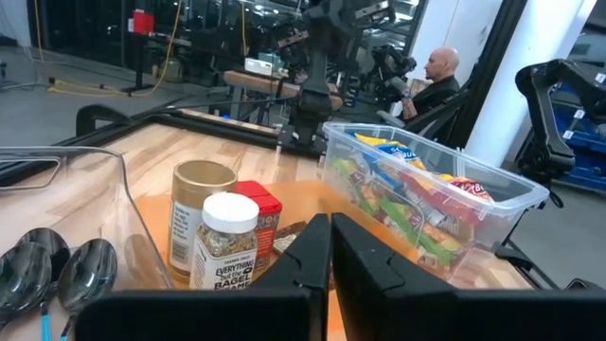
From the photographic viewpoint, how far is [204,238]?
9.70 inches

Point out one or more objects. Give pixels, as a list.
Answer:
- seated person [437,80]

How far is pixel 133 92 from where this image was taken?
3.881 m

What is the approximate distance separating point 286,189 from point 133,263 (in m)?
0.202

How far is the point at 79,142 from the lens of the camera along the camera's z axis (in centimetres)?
52.0

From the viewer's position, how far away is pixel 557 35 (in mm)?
3379

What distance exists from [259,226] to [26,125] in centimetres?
315.6

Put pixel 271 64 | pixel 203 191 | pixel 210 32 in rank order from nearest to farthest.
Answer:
pixel 203 191 < pixel 271 64 < pixel 210 32

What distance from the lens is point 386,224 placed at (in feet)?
1.244

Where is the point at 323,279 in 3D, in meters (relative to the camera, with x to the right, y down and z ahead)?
(0.004, 0.021, 0.061)

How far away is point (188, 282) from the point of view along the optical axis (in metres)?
0.302

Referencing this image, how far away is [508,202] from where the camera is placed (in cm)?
29.5

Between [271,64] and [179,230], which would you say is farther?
[271,64]

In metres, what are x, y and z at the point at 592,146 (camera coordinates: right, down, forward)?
(3.921, -0.371, 4.129)

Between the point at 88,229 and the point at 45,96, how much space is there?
12.908 ft

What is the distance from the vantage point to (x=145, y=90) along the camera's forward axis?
4143 mm

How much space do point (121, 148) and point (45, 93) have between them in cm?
377.5

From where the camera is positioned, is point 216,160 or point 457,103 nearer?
point 216,160
